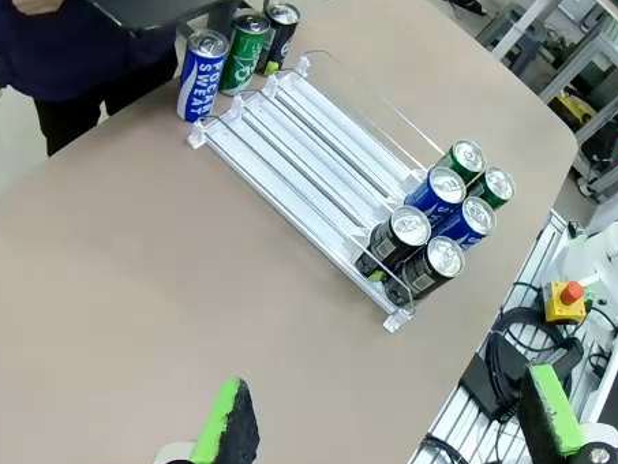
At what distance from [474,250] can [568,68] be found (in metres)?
1.56

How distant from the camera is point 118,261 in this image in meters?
0.56

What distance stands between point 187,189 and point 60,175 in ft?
0.56

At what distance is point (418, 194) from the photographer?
60.9cm

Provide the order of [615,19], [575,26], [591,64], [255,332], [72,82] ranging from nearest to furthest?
1. [255,332]
2. [72,82]
3. [615,19]
4. [591,64]
5. [575,26]

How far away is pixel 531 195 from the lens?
2.791ft

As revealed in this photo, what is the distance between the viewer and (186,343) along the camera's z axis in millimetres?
541

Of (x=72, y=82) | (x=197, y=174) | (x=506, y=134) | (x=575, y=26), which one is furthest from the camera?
(x=575, y=26)

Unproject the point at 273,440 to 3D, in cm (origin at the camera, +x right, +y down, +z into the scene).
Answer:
(-4.3, 23.3, 52.2)

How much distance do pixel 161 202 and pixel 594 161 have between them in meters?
2.35

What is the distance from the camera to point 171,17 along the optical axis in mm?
492

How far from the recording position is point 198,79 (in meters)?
0.61

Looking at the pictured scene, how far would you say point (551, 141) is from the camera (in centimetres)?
95.8

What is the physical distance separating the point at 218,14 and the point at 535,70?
250.3 centimetres

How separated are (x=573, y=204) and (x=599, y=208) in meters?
0.16

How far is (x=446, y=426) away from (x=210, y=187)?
52.9cm

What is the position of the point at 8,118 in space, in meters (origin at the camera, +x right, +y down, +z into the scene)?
(-1.086, -0.409, 1.524)

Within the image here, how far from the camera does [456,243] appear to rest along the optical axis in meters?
0.57

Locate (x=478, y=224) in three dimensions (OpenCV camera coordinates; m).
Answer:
(0.203, -0.010, 0.573)

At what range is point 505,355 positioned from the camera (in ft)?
2.73

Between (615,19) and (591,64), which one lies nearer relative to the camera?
(615,19)

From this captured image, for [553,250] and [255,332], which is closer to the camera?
[255,332]

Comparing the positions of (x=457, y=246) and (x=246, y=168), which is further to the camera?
(x=246, y=168)
